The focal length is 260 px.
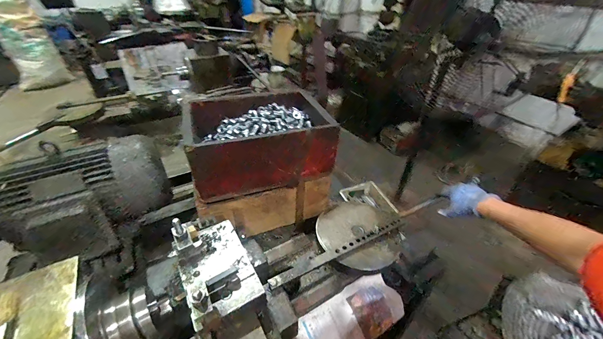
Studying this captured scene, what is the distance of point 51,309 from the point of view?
305 millimetres

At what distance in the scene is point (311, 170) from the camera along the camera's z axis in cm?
66.2

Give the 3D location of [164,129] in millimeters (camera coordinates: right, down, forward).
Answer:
(-614, -180, 1162)

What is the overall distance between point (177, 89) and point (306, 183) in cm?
91.6

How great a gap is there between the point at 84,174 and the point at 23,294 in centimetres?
29.1

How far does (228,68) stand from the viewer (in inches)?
49.84

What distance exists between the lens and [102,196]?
0.528m

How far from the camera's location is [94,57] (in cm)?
221.3

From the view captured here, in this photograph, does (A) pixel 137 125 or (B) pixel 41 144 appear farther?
(A) pixel 137 125

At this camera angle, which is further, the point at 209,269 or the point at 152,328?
the point at 209,269

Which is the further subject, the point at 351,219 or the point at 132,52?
the point at 132,52

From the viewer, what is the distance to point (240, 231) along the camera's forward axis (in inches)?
27.46

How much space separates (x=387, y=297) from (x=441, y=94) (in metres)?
0.512

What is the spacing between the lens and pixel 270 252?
1.849 ft

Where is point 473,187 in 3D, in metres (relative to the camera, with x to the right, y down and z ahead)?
(0.411, 0.044, 0.621)

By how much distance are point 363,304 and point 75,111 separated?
127.7 cm

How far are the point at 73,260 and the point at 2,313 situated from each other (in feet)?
0.254

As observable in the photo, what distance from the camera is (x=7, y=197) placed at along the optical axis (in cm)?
49.4

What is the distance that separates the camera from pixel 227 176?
23.58 inches

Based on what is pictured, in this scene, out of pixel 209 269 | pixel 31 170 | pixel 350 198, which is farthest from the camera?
pixel 350 198

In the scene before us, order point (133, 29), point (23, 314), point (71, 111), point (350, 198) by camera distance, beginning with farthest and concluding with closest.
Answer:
point (133, 29) > point (71, 111) > point (350, 198) > point (23, 314)

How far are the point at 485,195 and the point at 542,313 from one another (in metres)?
0.356

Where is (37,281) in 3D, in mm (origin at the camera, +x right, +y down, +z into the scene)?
(-335, 142, 329)
